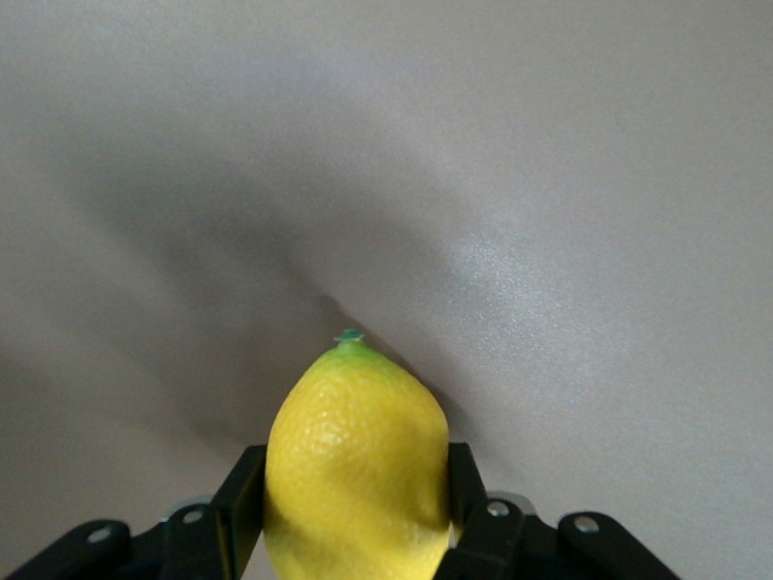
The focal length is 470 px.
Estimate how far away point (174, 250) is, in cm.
16.9
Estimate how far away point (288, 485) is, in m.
0.129
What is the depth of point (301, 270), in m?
0.170
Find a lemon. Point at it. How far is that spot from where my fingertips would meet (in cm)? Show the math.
Where the fingertips would meet: pixel (358, 462), depth ≈ 16.4 cm
Lemon: pixel (355, 498), depth ≈ 12.3 cm
Forward = object depth - fingertip depth = 12.3 - 16.4 = -4.1 cm
Right of the fingertips ≈ 0.2 cm
Down from the fingertips ≈ -0.5 cm
Straight-line distance = sqrt(forward^2 + right^2 + down^2) = sqrt((-4.1)^2 + 0.2^2 + (-0.5)^2) = 4.1 cm
